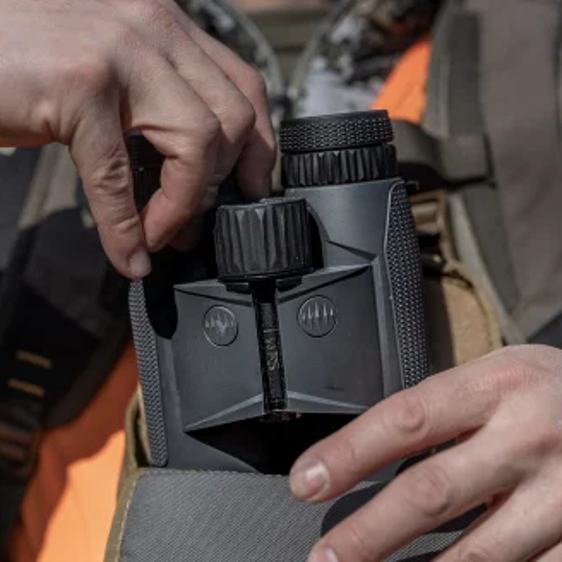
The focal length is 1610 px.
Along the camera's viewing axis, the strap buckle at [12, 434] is 30.5 inches out.
